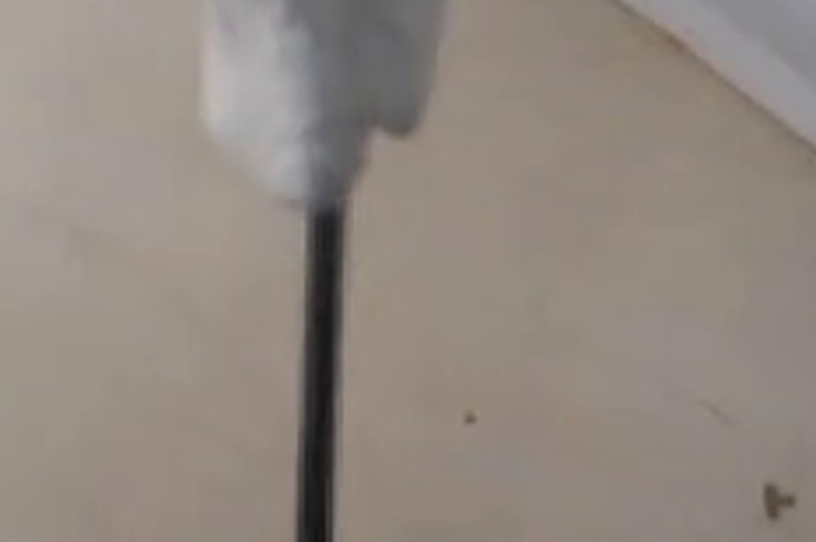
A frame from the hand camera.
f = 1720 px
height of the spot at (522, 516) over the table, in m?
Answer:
0.00 m.
